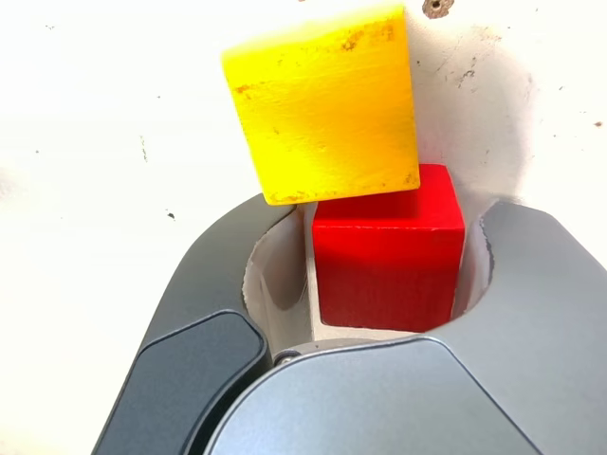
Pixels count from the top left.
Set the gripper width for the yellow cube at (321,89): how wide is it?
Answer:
1.6 inches
